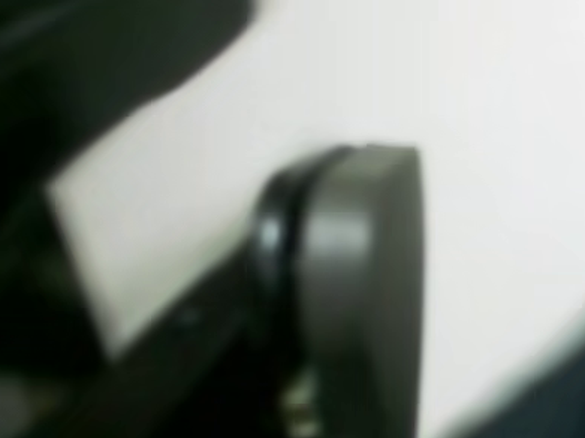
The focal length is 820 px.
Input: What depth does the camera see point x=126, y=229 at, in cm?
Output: approximately 29.1 centimeters
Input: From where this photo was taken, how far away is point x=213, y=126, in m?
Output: approximately 0.273 meters
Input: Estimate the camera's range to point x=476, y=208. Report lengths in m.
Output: approximately 0.193 meters
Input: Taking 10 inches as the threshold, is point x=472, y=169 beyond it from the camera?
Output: no
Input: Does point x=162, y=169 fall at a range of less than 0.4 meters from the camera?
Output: yes
